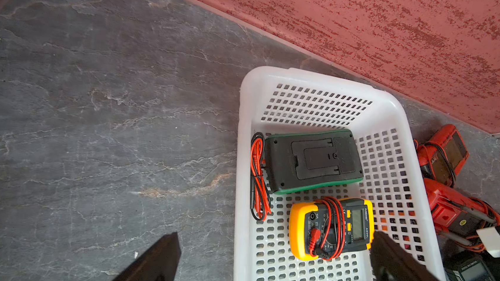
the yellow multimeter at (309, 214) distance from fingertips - 18 centimetres
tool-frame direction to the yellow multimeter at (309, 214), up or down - down
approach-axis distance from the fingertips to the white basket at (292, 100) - 21 centimetres
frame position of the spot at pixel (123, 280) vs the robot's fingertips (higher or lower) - lower
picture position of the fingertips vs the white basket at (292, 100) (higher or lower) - lower
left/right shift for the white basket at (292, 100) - right by 3 centimetres
